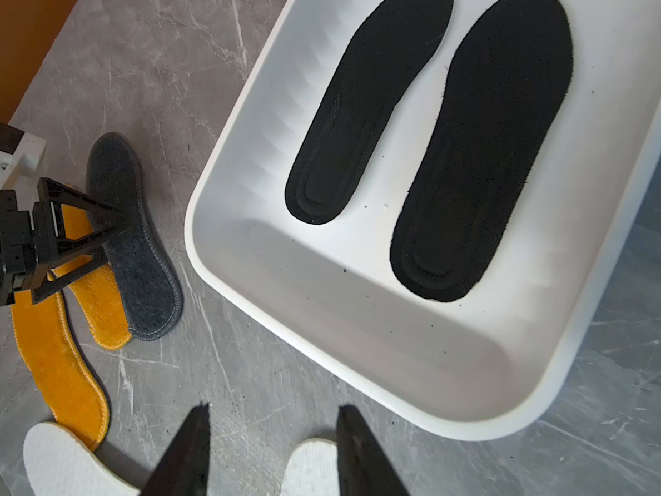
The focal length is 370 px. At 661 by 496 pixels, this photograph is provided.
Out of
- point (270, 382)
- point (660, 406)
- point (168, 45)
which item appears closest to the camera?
point (660, 406)

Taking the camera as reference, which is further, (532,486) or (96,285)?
(96,285)

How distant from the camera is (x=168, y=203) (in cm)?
37.9

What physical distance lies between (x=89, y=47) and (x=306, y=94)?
39.1 centimetres

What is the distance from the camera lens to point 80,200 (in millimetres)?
287

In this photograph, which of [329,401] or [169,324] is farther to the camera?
[169,324]

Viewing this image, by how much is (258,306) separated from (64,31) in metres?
0.581

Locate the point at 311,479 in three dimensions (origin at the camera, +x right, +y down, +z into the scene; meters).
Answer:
(-0.016, 0.150, 0.278)

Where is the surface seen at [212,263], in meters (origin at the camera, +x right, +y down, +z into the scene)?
(-0.088, 0.010, 0.269)

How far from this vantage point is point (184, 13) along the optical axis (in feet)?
1.436

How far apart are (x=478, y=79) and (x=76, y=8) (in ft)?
2.005

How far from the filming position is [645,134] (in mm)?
206

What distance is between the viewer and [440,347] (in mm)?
275

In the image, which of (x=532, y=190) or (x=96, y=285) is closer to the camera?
(x=532, y=190)

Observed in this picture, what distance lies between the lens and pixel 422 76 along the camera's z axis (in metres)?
0.320

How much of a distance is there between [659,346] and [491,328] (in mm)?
83

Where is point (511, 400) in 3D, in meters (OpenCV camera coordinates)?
(0.086, 0.069, 0.208)

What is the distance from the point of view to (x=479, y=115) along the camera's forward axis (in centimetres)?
29.1

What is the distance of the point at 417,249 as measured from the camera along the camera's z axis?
28.5cm

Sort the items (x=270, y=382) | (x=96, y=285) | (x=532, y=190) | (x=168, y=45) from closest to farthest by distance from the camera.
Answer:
(x=532, y=190) → (x=270, y=382) → (x=96, y=285) → (x=168, y=45)

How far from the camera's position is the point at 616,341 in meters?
0.255

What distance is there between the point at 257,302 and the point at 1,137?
28.4 cm

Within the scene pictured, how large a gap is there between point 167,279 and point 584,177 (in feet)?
1.130
